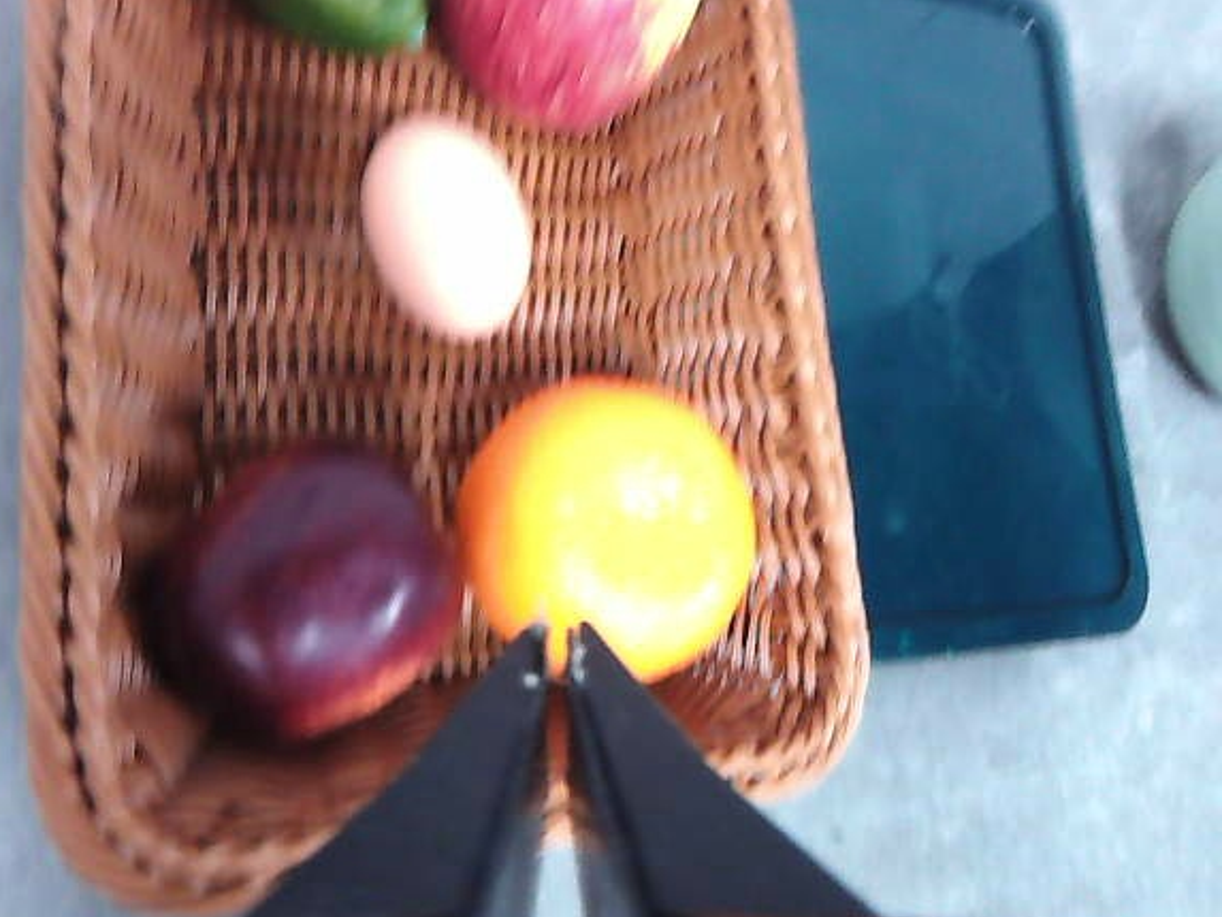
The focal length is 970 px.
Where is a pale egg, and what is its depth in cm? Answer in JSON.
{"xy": [446, 227], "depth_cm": 24.9}
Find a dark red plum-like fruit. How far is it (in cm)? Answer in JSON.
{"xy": [303, 589], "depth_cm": 20.0}
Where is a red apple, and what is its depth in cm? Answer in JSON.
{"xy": [572, 3], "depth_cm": 24.8}
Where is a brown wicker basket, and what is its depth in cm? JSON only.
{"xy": [116, 295], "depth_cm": 21.2}
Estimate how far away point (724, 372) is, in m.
0.285
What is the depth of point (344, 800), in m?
0.210
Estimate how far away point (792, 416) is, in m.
0.272
